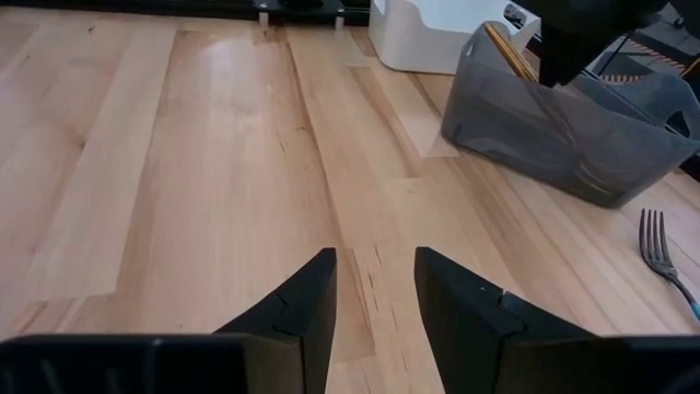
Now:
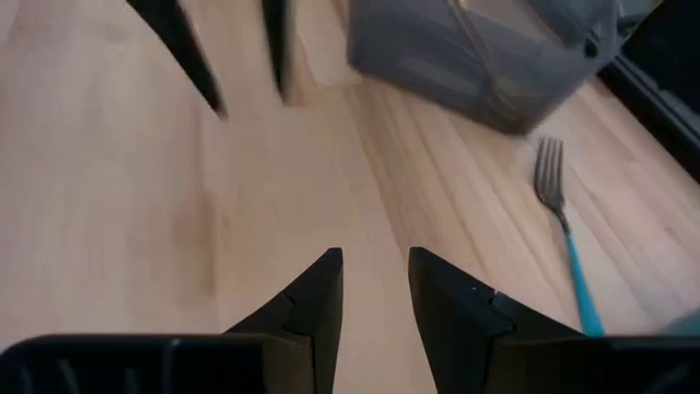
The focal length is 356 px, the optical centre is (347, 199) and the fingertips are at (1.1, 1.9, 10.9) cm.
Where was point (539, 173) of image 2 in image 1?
[644, 241]
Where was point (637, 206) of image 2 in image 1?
out of view
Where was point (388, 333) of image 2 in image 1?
out of view
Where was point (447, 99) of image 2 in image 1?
[542, 172]
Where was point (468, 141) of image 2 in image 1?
[567, 211]
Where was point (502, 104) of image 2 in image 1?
[595, 180]
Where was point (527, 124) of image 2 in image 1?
[624, 198]
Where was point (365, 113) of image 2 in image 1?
[468, 180]
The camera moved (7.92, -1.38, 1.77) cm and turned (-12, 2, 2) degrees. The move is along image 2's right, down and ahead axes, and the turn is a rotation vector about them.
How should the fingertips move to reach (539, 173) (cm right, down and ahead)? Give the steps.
Match in image 1: (644, 241)
Lens distortion: small
Corrected for the turn = (644, 241) rotated by (12, -2, -2) degrees = (624, 156)
Shift in x = 624 - 539 = 85 px
Pixels from centre = 624 - 347 = 277 px
Depth = (focal length * move right - pixels from centre * move ahead) / shift = (356 * 7.92 - 277 * 1.77) / 85 = (2819.52 - 490.29) / 85 = 2329.23 / 85 = 27.4 cm
Right of the camera = (x - centre x) * depth / focal length = (539 - 347) * 27.4 / 356 = 14.8 cm
Down from the camera = (y - centre y) * depth / focal length = (173 - 199) * 27.4 / 356 = -2.0 cm
From the fingertips = (right, down, depth) - fingertips = (14.8, -2.0, 27.4) - (1.1, 1.9, 10.9) = (13.7, -3.9, 16.5) cm
Is that point where the fingertips would close? no
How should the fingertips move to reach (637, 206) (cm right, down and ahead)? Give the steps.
Match in image 1: out of view, so can't triangulate
Depth by eye: about 27.2 cm
Right of the camera: about 22.4 cm
Down from the camera: about 0.5 cm
From the fingertips = (right, down, depth) - fingertips = (22.4, 0.5, 27.2) - (1.1, 1.9, 10.9) = (21.3, -1.4, 16.3) cm
Is that point where the fingertips would close? no
